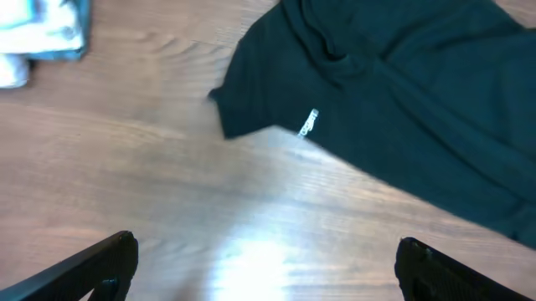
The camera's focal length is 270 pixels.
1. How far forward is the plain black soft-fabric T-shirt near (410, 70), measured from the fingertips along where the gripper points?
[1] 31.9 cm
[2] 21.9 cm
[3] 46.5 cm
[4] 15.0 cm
1
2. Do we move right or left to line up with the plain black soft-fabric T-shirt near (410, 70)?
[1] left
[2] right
2
